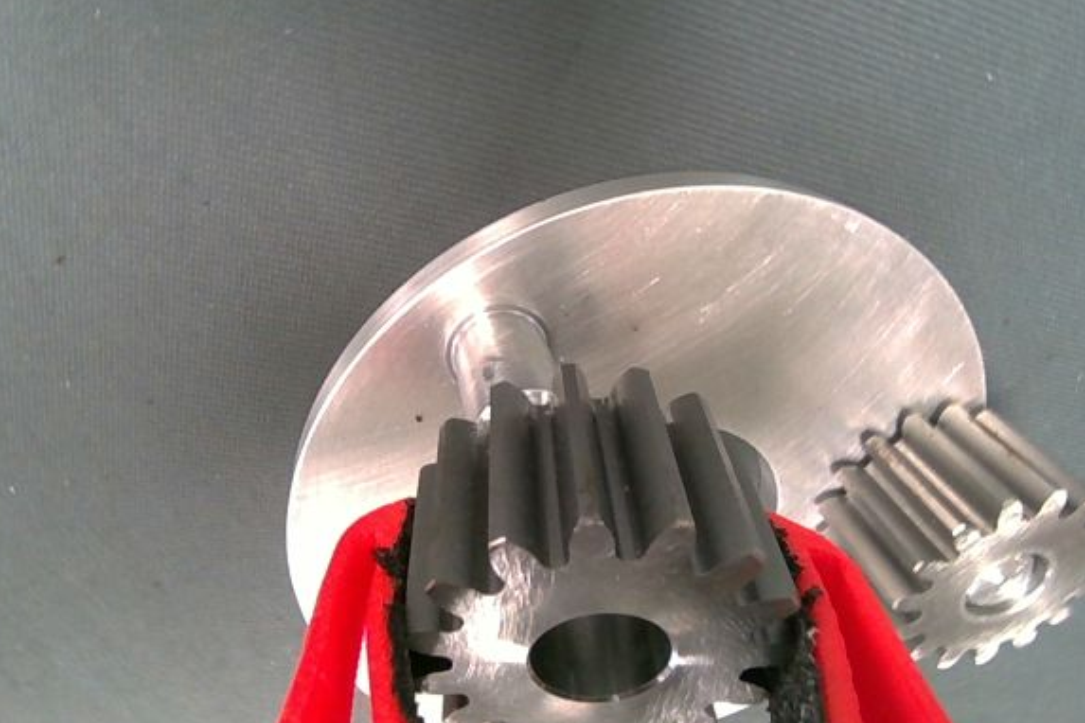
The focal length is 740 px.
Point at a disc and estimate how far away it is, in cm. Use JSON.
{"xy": [690, 299], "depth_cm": 12.1}
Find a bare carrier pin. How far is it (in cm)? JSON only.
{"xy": [495, 349], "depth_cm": 11.0}
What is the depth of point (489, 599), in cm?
7.4
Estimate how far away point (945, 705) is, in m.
0.205
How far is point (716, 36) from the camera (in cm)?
10.5
